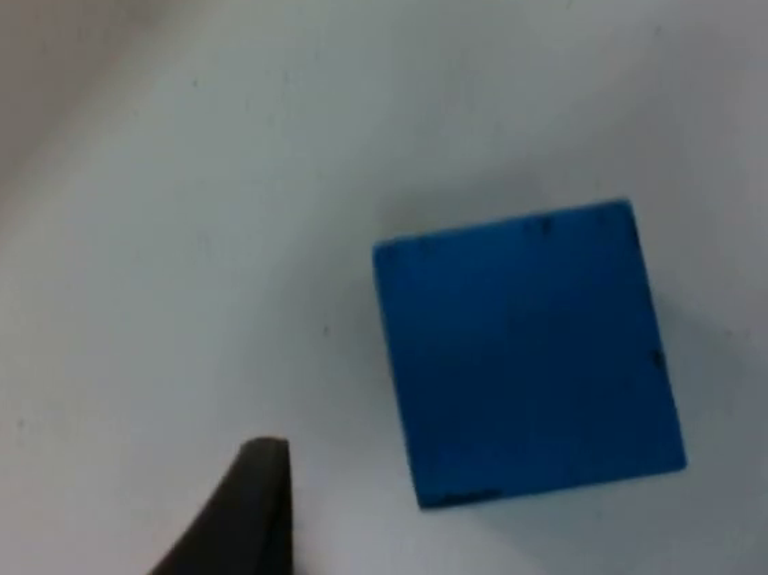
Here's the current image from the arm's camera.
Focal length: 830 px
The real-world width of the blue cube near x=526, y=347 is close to 5.0 centimeters.
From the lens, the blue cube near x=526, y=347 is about 15.8 centimeters away.
